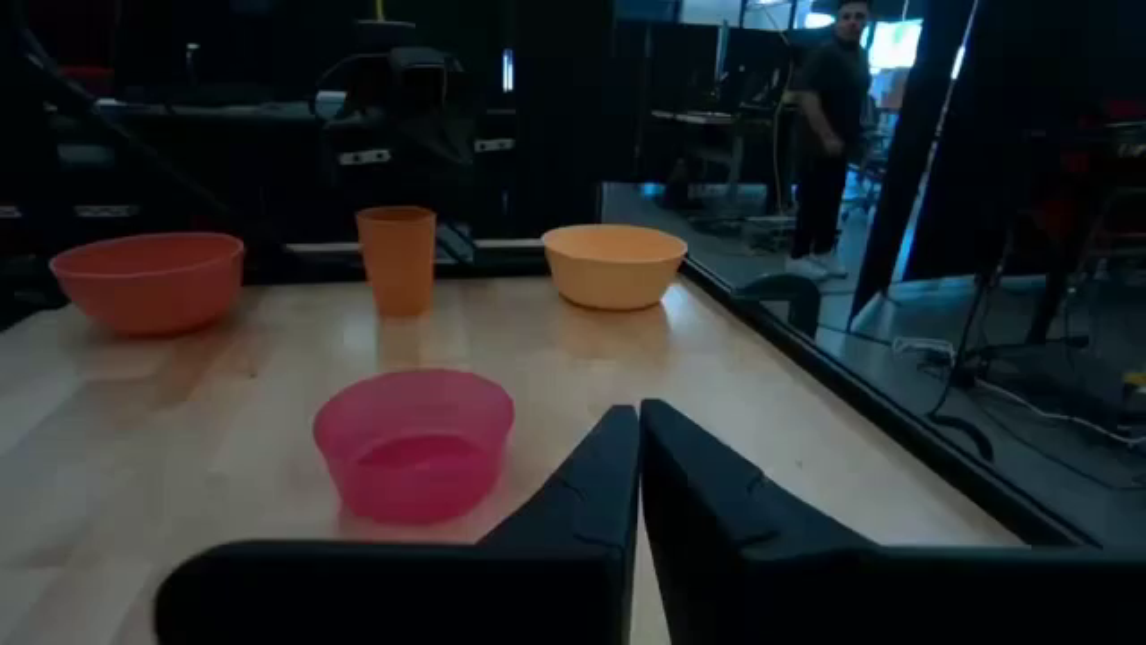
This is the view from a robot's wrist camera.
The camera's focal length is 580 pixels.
[request] Tell me the actual length of the small orange cup near 396,260.
[reply] roughly 11.8cm
[request] What's the range from the camera to the small orange cup near 396,260?
[reply] roughly 58.6cm
[request] Give me the width of the small orange cup near 396,260, please.
[reply] roughly 6.9cm
